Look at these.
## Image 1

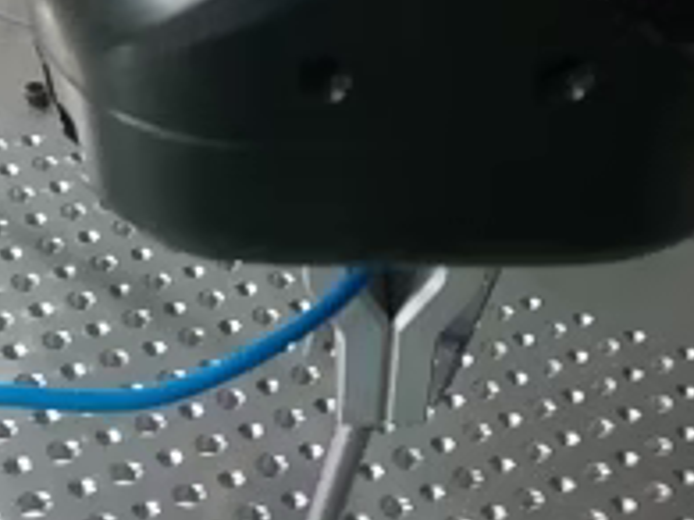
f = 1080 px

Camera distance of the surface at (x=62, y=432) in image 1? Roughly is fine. Estimated at 32 centimetres.
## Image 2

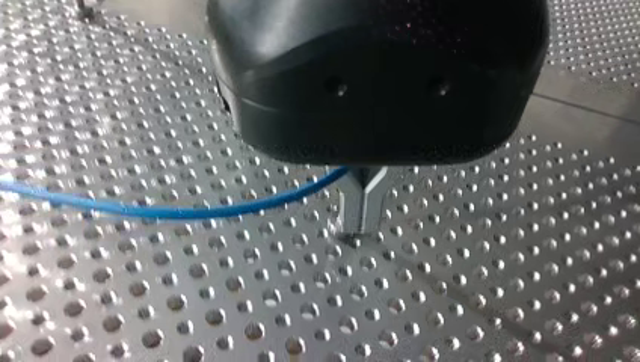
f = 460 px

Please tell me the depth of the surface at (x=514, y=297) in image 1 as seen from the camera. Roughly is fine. The depth is 41 centimetres.
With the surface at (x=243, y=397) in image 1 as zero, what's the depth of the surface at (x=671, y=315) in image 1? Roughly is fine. Something like 7 centimetres.
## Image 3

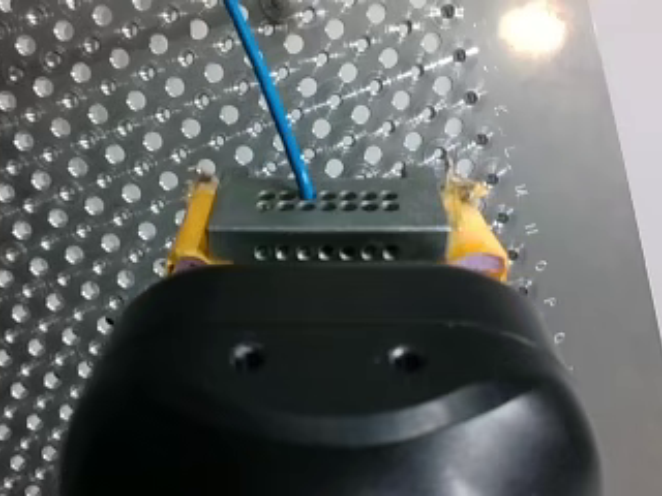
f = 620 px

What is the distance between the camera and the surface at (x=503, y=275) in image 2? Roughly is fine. 26 centimetres or so.
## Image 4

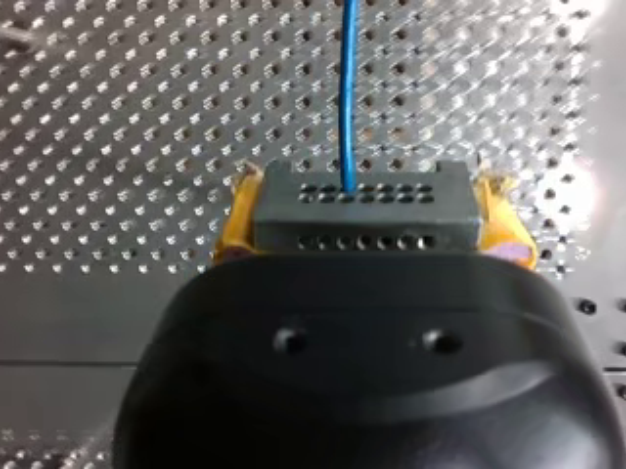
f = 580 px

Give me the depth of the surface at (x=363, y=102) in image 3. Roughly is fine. I'd estimate 30 centimetres.
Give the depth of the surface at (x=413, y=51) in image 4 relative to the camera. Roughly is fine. Somewhere near 37 centimetres.
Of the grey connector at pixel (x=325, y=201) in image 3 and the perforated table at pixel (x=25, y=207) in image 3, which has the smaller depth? the grey connector
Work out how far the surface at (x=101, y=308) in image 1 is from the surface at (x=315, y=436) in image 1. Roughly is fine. Roughly 9 centimetres.
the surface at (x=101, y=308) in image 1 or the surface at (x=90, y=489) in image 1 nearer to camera The nearer one is the surface at (x=90, y=489) in image 1.
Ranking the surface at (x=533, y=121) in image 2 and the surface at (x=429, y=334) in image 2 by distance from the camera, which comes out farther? That would be the surface at (x=533, y=121) in image 2.
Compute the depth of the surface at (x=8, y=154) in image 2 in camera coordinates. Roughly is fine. 27 centimetres from the camera.
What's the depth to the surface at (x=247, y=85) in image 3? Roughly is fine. Somewhere near 30 centimetres.
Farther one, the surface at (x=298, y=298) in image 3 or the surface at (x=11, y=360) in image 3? It's the surface at (x=11, y=360) in image 3.
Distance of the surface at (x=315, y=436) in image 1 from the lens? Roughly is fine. 34 centimetres, roughly.
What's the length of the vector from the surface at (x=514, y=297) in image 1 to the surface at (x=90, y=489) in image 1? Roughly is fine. approx 18 centimetres
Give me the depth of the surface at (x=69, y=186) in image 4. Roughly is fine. The camera is 41 centimetres from the surface at (x=69, y=186) in image 4.
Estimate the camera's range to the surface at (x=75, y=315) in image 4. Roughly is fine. 42 centimetres from the camera.
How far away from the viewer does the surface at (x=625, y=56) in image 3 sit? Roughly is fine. I'd estimate 30 centimetres.
